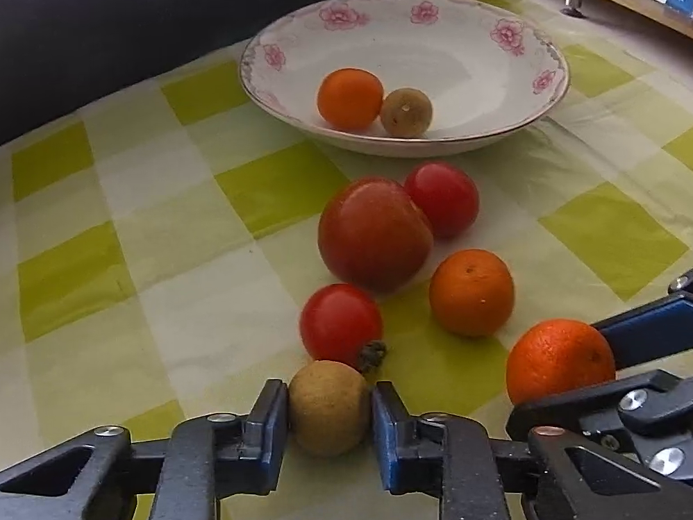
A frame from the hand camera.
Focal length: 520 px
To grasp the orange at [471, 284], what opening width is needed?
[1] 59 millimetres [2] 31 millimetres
2
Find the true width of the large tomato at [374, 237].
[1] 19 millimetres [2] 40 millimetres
2
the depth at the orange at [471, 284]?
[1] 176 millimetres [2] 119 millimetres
1
